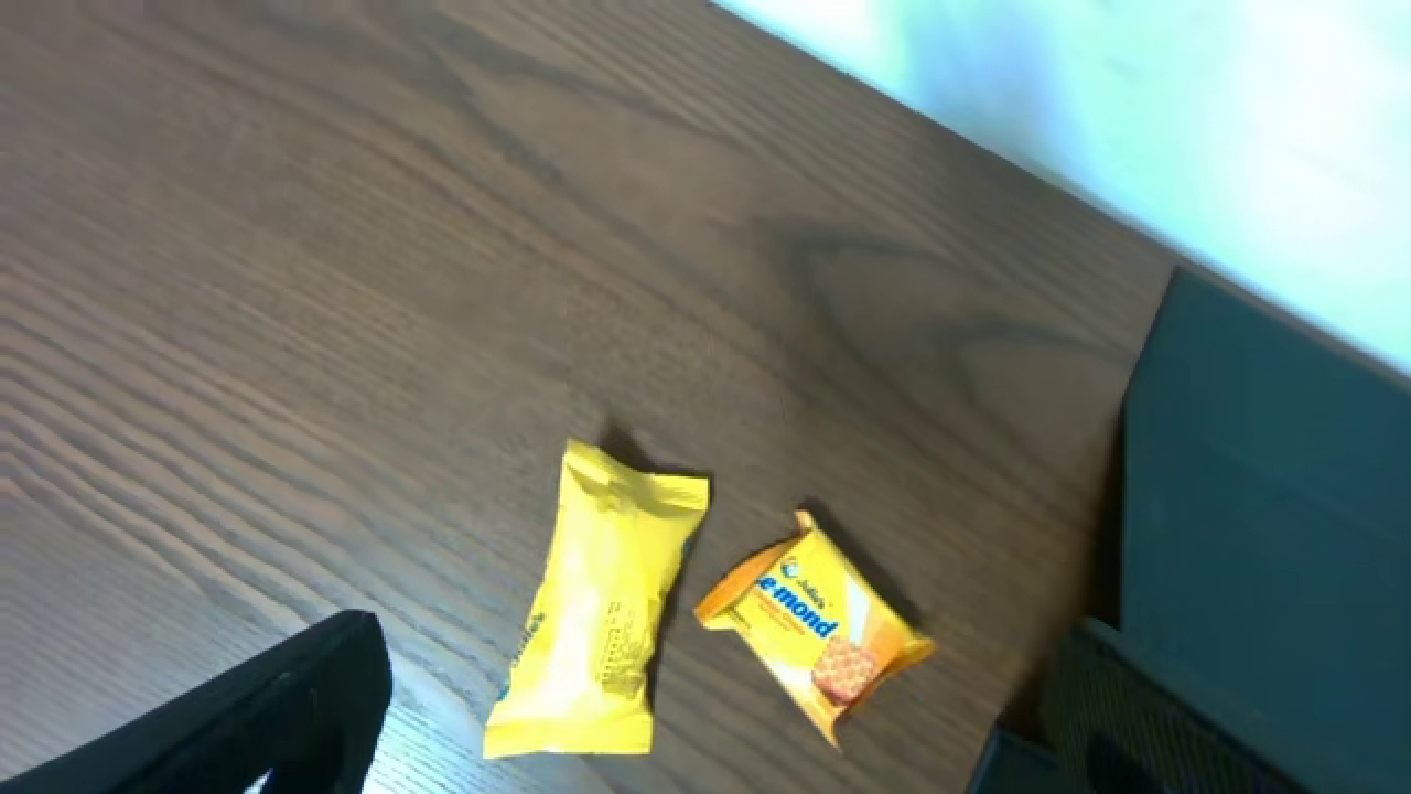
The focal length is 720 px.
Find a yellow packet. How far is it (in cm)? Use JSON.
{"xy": [569, 706], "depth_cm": 26.8}
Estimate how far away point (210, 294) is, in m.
0.310
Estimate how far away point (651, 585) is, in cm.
27.7
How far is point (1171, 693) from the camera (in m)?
0.071
